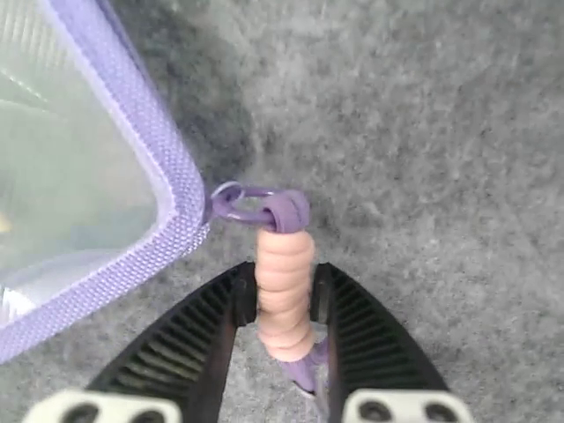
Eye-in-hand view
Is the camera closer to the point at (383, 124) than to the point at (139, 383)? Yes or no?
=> no
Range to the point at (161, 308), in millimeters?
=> roughly 154 mm
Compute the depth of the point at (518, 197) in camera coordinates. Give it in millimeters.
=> roughly 137 mm
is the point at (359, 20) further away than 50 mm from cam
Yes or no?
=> yes
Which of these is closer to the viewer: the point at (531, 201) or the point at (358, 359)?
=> the point at (358, 359)
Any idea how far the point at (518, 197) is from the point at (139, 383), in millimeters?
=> roughly 129 mm
